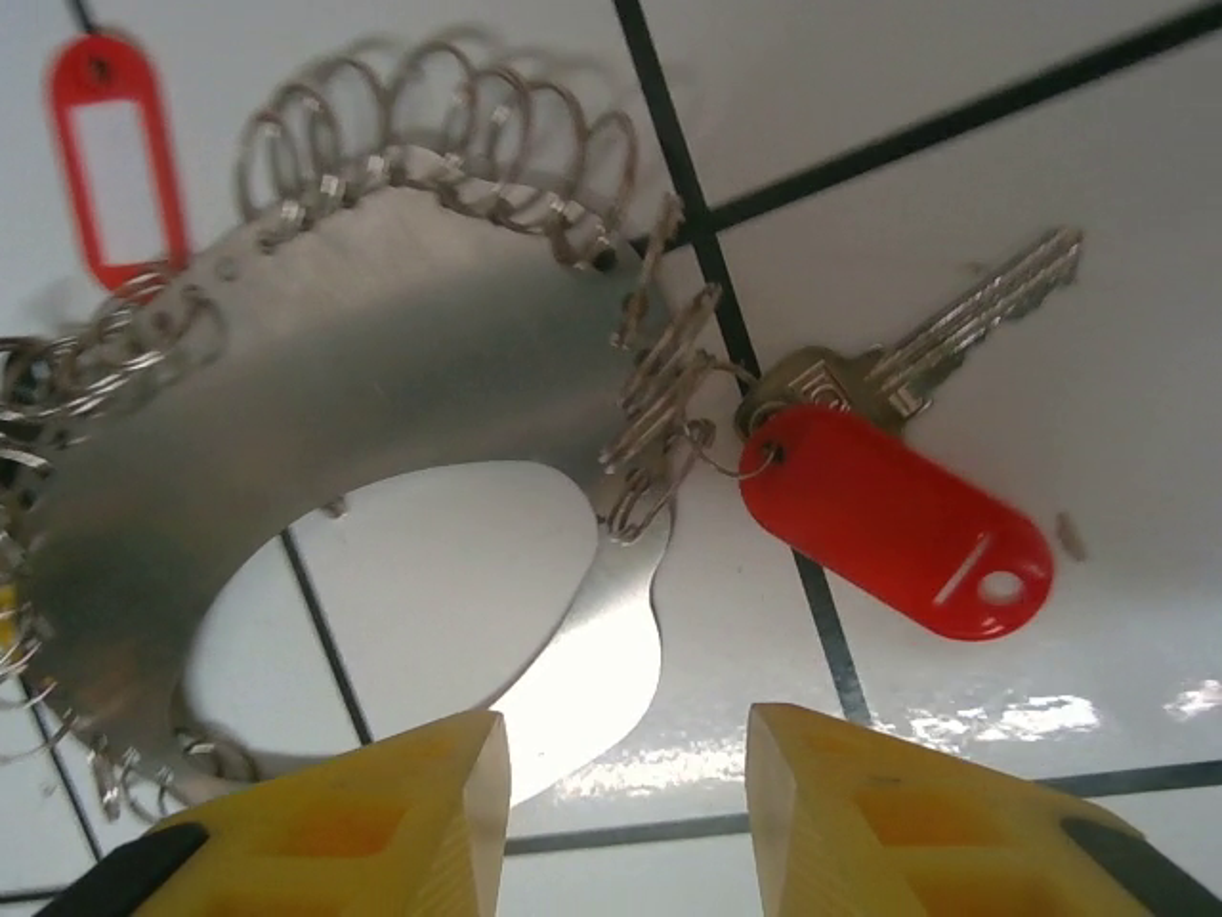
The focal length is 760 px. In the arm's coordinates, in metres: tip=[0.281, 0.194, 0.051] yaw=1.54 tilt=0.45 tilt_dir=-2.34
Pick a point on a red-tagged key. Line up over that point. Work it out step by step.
Red-tagged key: pixel (894, 526)
Spot straight below the gripper: (701, 631)
Error right in the picture ≈ 0.030 m
Error up in the picture ≈ 0.021 m
Picture right, in the arm's axes = (cos(yaw), sin(yaw)) = (cos(1.54), sin(1.54)) = (0.031, 1.000)
Picture up, in the arm's axes = (-sin(yaw), cos(yaw)) = (-1.000, 0.031)
Move = error right · picture right + error up · picture up = 0.030 · (0.031, 1.000) + 0.021 · (-1.000, 0.031) = (-0.020, 0.031) m
Target = tip + move = (0.281, 0.194) + (-0.020, 0.031) = (0.261, 0.225) m
Distance to move = √((-0.020)² + 0.031²) = 0.037 m
Lined up before the move (within 0.02 m)? 0.037 ≥ 0.02, so no
